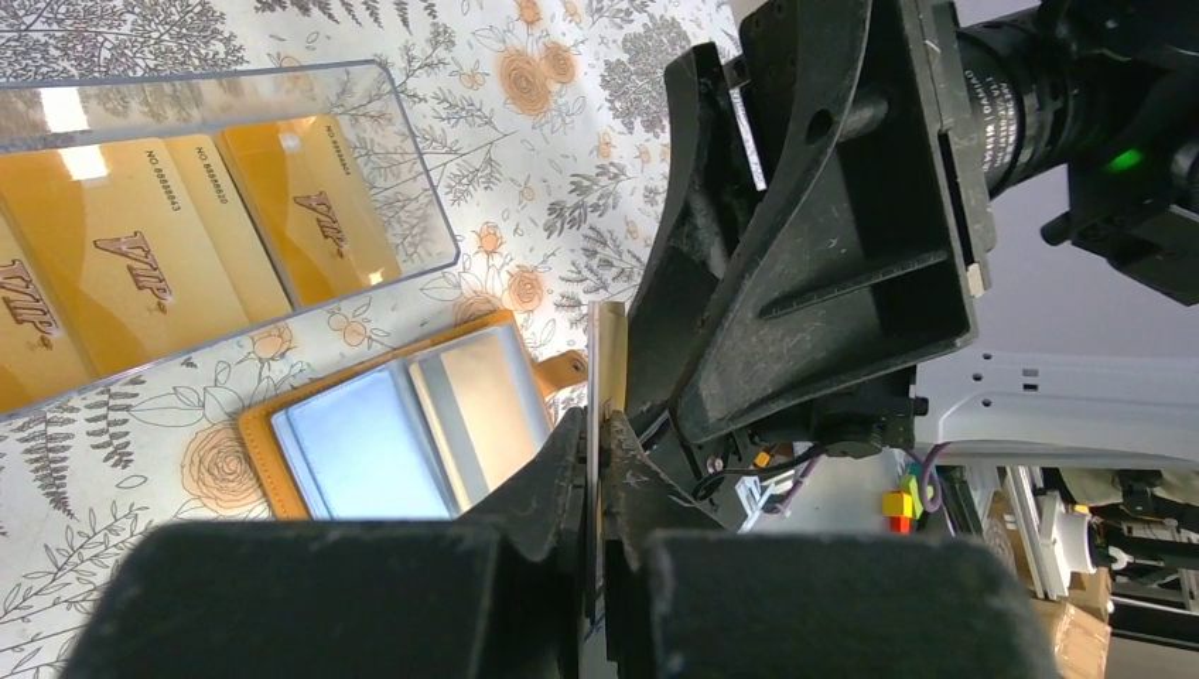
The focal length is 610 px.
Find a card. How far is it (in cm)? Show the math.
Location: (102, 211)
Endpoints: (72, 148), (169, 353)
Span in the image = √((169 − 72)² + (353 − 148)²) = 227 px
Actual span ≈ 8.2 cm
Depth = focal length × actual span / span in the image = 610 × 8.2 / 227 = 22.0 cm
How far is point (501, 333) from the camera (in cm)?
34.2
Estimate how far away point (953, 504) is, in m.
0.868
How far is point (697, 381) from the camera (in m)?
0.144
